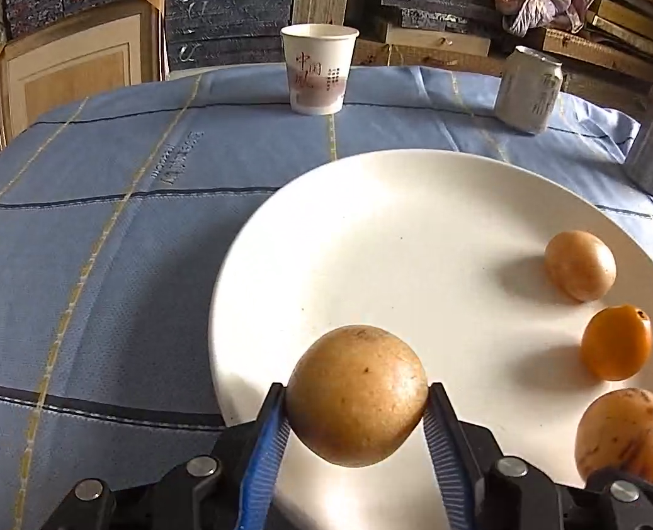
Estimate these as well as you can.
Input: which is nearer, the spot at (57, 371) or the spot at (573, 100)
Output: the spot at (57, 371)
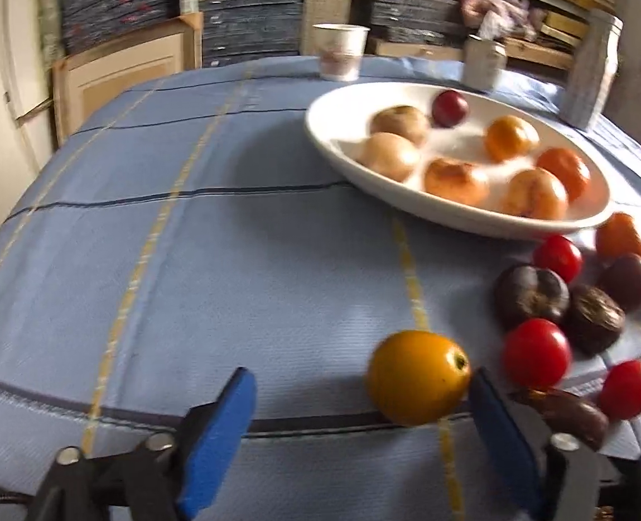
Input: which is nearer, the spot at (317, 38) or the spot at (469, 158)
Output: the spot at (469, 158)
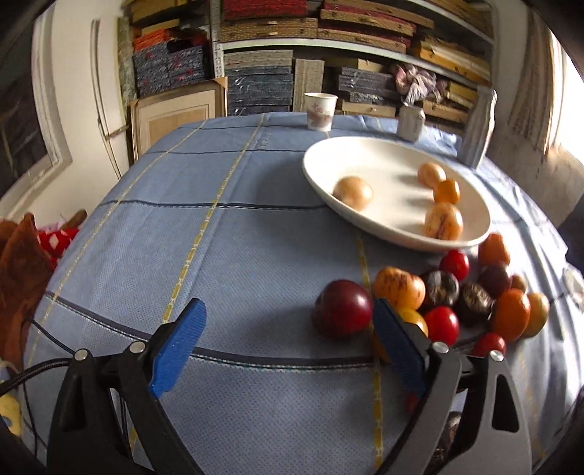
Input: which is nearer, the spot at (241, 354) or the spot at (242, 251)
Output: the spot at (241, 354)
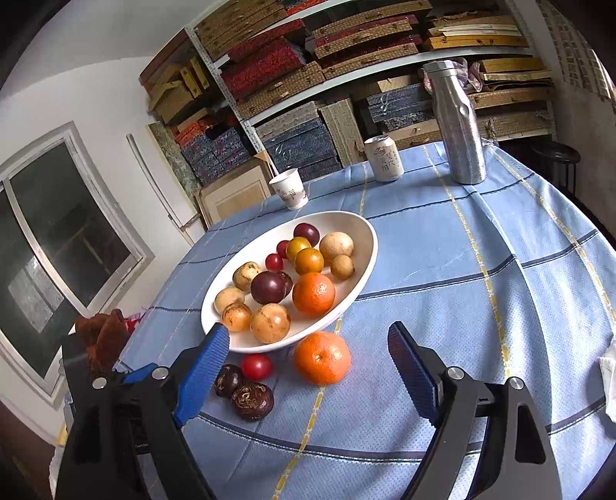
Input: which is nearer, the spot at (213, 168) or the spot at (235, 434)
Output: the spot at (235, 434)
